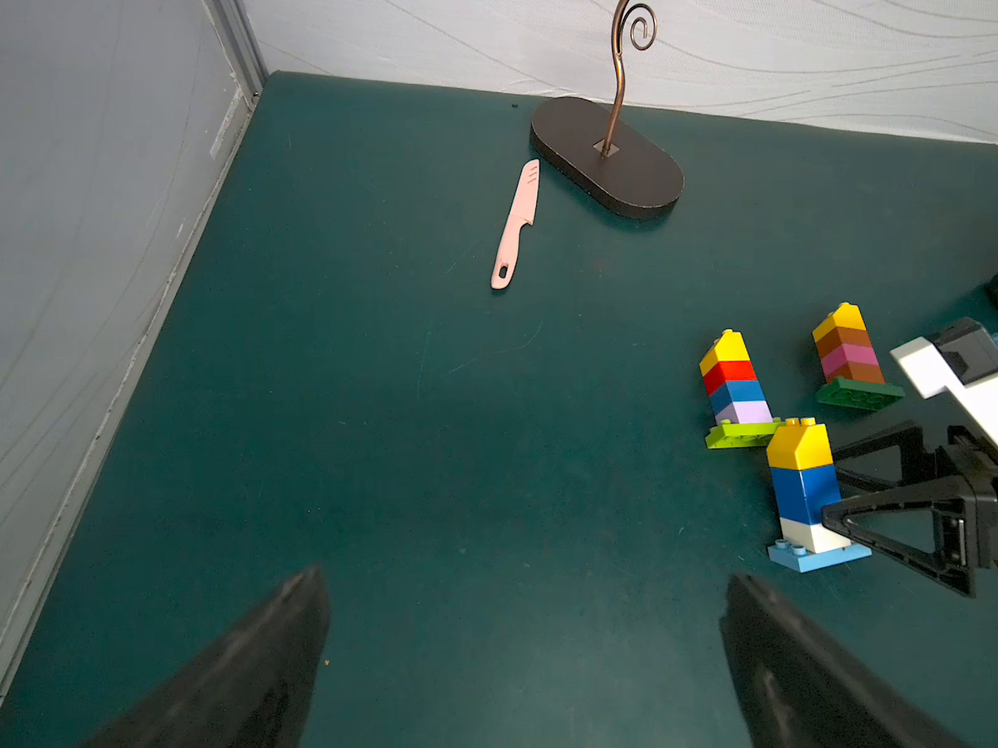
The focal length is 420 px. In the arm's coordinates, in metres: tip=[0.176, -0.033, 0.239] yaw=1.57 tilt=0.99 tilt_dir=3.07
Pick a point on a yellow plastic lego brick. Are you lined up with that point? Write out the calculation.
Yellow plastic lego brick: pixel (797, 450)
Going straight down, the gripper lands at: (491, 613)
Offset right in the picture ≈ 0.227 m
Offset up in the picture ≈ 0.102 m
Picture right, in the arm's axes = (cos(yaw), sin(yaw)) = (cos(1.57), sin(1.57)) = (0.001, 1.000)
Picture up, in the arm's axes = (-sin(yaw), cos(yaw)) = (-1.000, 0.001)
Move = offset right × picture right + offset up × picture up = 0.227 × (0.001, 1.000) + 0.102 × (-1.000, 0.001) = (-0.102, 0.227) m
Goal = tip + move = (0.176, -0.033) + (-0.102, 0.227) = (0.074, 0.194) m
Distance to move = √((-0.102)² + 0.227²) = 0.249 m
Lined up (within 0.02 m)? 0.249 ≥ 0.02, so no
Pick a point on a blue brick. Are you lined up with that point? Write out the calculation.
Blue brick: pixel (805, 489)
Going straight down, the gripper lands at: (491, 613)
Offset right in the picture ≈ 0.230 m
Offset up in the picture ≈ 0.076 m
Picture right, in the arm's axes = (cos(yaw), sin(yaw)) = (cos(1.57), sin(1.57)) = (0.001, 1.000)
Picture up, in the arm's axes = (-sin(yaw), cos(yaw)) = (-1.000, 0.001)
Move = offset right × picture right + offset up × picture up = 0.230 × (0.001, 1.000) + 0.076 × (-1.000, 0.001) = (-0.076, 0.230) m
Goal = tip + move = (0.176, -0.033) + (-0.076, 0.230) = (0.100, 0.197) m
Distance to move = √((-0.076)² + 0.230²) = 0.242 m
Lined up (within 0.02 m)? 0.242 ≥ 0.02, so no
